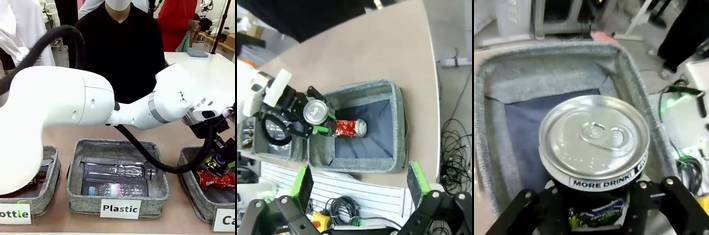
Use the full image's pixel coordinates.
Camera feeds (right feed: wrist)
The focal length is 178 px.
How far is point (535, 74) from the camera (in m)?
0.26
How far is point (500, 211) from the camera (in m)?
0.15
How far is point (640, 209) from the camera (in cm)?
8.4
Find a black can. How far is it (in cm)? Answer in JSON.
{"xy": [594, 142], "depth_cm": 9.9}
